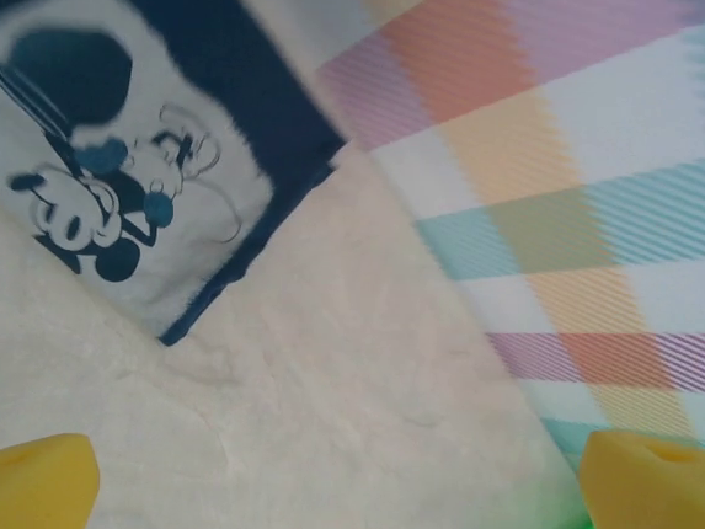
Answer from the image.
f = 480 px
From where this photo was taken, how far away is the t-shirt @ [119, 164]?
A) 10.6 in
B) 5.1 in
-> A)
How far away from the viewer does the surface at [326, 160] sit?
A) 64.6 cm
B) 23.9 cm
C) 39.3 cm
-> C)
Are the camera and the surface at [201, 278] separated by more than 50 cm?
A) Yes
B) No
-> B)
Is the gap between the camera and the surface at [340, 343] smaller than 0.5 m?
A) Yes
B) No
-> A)
